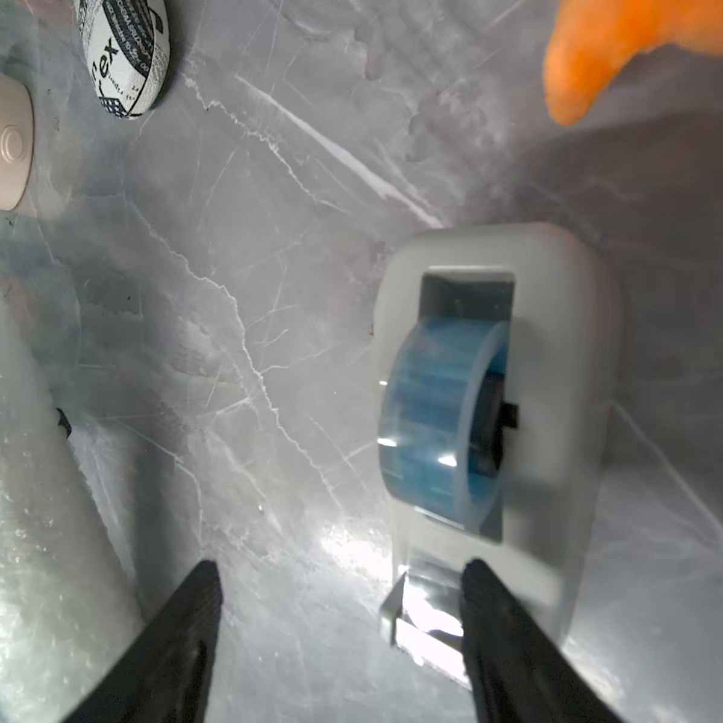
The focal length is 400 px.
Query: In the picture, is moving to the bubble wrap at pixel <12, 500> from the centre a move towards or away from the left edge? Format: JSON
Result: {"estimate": "towards"}
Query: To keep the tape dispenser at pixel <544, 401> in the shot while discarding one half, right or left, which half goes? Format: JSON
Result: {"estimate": "left"}
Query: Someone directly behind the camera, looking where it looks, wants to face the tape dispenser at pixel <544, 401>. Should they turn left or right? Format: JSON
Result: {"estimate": "right"}
